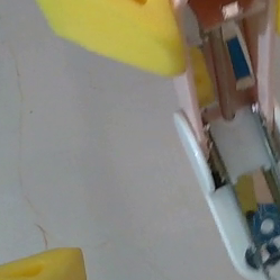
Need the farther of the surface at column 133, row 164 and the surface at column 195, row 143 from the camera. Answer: the surface at column 133, row 164
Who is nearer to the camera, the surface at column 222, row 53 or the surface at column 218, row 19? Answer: the surface at column 218, row 19
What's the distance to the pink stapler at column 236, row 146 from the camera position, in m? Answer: 0.120 meters
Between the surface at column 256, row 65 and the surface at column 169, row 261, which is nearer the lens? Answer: the surface at column 256, row 65
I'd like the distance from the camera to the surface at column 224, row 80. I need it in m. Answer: 0.111 meters
